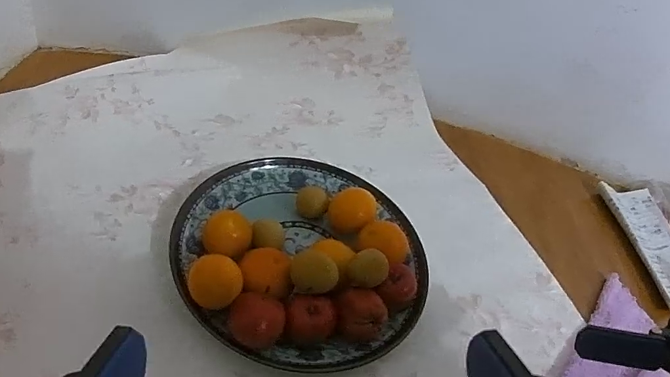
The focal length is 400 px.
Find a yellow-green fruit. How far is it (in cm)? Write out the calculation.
Location: (315, 274)
Endpoints: (291, 271), (338, 271)
Size in pixels = 338 - 291 = 47 px
True size ~ 2.7 cm
Depth = focal length * true size / size in pixels = 400 * 2.7 / 47 = 23.0 cm
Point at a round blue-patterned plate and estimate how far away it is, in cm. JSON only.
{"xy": [260, 188], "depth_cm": 31.4}
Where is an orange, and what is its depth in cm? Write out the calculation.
Location: (213, 277)
Endpoints: (187, 282), (242, 282)
Size in pixels = 242 - 187 = 55 px
True size ~ 3.1 cm
Depth = focal length * true size / size in pixels = 400 * 3.1 / 55 = 22.5 cm
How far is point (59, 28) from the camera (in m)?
0.410
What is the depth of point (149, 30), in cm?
41.8
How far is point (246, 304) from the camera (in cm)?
21.6
